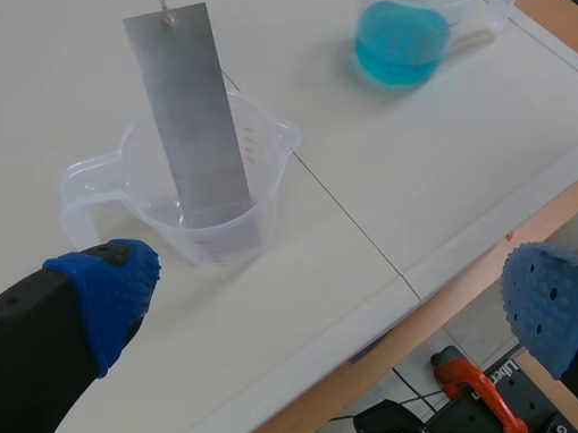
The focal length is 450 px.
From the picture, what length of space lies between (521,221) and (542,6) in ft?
1.934

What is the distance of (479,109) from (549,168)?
0.073 metres

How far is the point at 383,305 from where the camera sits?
0.293m

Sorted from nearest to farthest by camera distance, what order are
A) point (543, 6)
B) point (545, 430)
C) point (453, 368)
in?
1. point (545, 430)
2. point (453, 368)
3. point (543, 6)

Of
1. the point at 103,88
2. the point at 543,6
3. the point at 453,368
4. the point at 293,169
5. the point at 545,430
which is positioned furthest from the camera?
the point at 543,6

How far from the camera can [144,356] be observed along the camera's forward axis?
27.3 cm

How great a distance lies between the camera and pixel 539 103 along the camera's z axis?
377 mm

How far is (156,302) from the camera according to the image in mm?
291

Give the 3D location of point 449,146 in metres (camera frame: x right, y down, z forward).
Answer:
(0.126, -0.055, 0.355)

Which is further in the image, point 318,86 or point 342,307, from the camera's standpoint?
point 318,86

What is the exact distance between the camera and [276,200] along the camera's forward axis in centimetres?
32.9

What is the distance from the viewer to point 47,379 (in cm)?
7.8

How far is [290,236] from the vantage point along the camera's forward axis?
316mm

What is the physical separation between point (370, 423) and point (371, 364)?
66 millimetres

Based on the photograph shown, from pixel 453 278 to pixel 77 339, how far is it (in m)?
0.270

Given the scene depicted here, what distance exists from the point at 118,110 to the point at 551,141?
34.9cm

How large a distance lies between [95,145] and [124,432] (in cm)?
21.3

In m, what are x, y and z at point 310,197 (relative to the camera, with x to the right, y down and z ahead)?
(0.016, -0.013, 0.331)

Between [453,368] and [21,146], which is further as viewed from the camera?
[453,368]

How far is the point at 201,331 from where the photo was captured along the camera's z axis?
0.927 feet

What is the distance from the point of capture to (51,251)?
306 mm

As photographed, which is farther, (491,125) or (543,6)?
(543,6)

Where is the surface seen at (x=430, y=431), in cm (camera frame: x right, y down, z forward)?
(14.3, 21.7, 43.5)
